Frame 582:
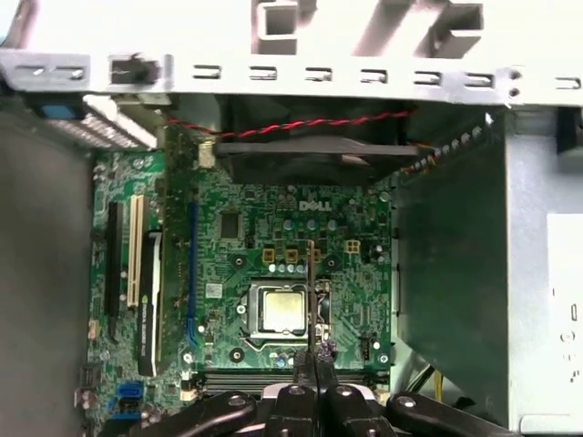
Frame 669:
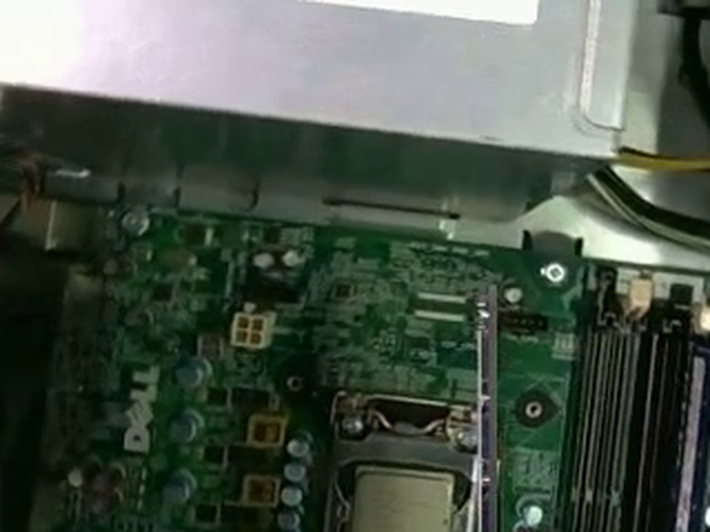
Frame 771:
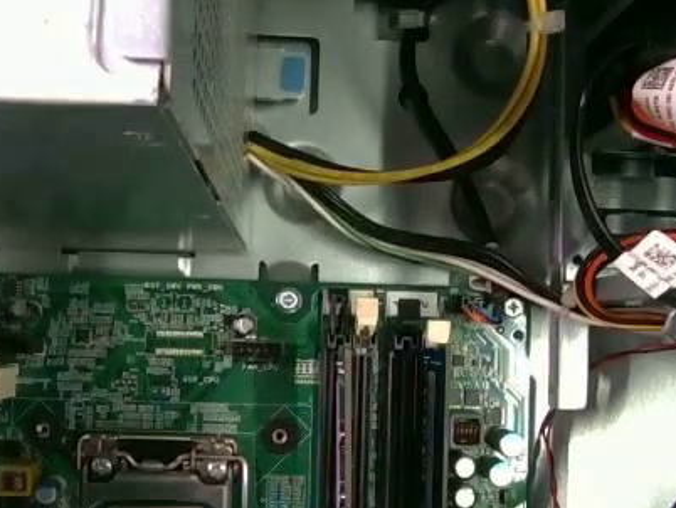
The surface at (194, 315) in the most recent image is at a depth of 211 millimeters.
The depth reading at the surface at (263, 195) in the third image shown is 227 millimeters.
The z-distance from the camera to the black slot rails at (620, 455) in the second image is 269 millimeters.
